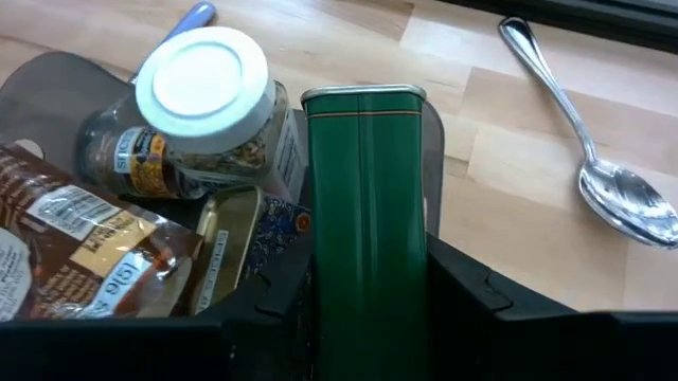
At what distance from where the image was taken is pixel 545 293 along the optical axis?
18.8cm

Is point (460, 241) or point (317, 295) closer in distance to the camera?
point (317, 295)

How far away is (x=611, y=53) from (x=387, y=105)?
25.4cm

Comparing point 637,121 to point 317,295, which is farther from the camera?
point 637,121

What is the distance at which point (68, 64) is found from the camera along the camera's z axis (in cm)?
16.3

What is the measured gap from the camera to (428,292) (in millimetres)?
84

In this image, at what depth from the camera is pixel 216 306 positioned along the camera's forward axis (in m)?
0.06

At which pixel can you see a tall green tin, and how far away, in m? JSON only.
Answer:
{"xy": [369, 212], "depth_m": 0.080}

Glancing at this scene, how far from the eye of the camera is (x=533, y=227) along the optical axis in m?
0.20

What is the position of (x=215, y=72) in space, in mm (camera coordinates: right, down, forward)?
(-41, -39, 114)

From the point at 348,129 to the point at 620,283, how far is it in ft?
0.65

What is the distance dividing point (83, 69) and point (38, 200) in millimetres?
75

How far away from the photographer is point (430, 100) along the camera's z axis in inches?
9.21

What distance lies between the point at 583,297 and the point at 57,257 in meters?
0.24

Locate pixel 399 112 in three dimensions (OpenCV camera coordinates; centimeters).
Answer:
(1.5, -1.8, 8.1)

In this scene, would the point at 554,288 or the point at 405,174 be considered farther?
the point at 554,288

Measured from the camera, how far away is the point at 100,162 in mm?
182

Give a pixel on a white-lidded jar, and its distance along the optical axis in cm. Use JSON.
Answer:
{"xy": [201, 116], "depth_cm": 10.9}

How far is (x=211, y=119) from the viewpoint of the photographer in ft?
0.36
